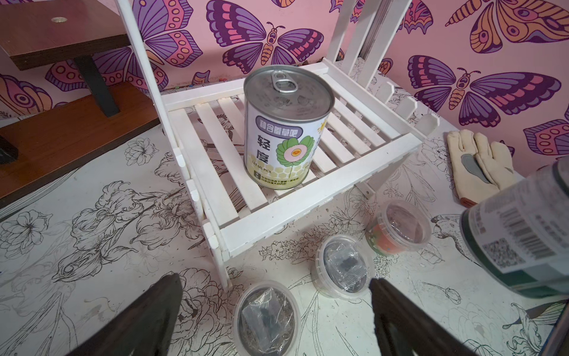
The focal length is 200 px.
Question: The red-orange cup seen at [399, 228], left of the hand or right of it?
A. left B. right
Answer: B

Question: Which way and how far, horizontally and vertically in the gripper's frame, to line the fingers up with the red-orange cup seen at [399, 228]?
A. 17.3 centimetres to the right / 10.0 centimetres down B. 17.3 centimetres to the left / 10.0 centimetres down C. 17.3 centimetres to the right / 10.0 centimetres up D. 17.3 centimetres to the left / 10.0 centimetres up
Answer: A

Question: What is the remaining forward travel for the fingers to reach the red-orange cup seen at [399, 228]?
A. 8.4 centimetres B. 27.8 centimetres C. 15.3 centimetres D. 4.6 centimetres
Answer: C

